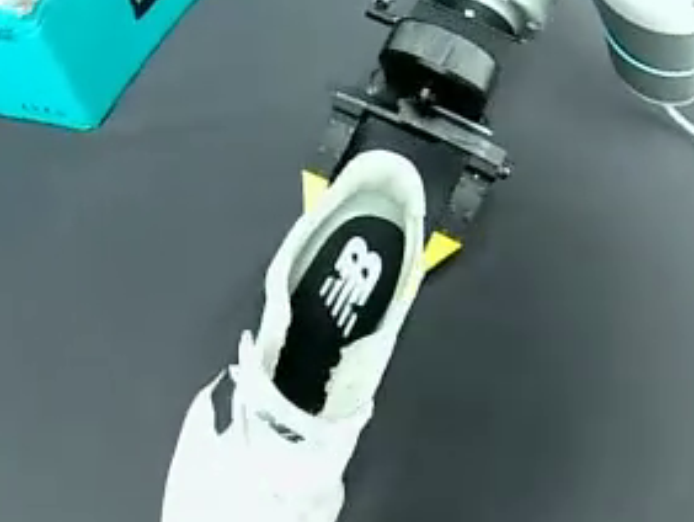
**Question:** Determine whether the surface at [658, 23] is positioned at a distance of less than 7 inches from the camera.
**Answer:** No.

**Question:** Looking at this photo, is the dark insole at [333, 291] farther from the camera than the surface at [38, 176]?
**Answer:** No.

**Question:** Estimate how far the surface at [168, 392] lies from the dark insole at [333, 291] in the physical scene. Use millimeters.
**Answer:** About 133 millimeters.

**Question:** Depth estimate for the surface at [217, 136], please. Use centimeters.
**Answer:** About 41.5 centimeters.

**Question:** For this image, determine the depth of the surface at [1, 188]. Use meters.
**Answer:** About 0.384 meters.

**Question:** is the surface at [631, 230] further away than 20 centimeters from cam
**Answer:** Yes.

